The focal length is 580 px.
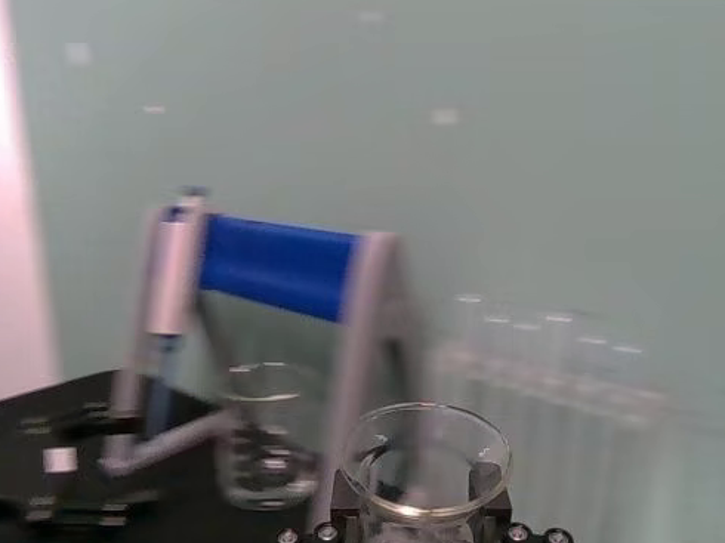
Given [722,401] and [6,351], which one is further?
[6,351]

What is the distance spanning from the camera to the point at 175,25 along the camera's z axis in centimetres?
67.2

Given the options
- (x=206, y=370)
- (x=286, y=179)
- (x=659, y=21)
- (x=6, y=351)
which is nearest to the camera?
(x=659, y=21)

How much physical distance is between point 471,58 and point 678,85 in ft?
0.501

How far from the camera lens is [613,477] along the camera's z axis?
42.0 centimetres

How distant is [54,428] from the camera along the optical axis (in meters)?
0.410

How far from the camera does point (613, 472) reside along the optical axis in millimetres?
420

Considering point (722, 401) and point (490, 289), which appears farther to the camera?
point (490, 289)

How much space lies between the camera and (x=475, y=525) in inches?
5.47

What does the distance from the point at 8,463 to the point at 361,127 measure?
372mm

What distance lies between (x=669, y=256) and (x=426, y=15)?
26.2 centimetres

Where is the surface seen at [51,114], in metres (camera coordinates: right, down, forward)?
(-0.464, -0.233, 0.903)

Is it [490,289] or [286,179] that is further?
[286,179]

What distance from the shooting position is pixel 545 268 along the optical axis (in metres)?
0.438

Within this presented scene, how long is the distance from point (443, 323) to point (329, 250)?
12.7 cm

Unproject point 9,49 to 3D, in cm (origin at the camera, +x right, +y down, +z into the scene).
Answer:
(-54.5, -34.3, 94.4)

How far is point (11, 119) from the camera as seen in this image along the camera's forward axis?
0.935m

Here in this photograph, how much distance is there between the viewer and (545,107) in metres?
0.418

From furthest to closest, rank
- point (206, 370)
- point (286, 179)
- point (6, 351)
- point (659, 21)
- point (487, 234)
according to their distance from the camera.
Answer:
point (6, 351) → point (206, 370) → point (286, 179) → point (487, 234) → point (659, 21)

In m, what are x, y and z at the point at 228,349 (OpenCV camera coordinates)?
(-0.162, 0.096, 0.713)

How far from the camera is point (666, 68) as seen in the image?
1.192 ft

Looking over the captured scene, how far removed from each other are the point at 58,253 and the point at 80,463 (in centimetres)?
46.8

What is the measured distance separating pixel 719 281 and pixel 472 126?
0.210 meters
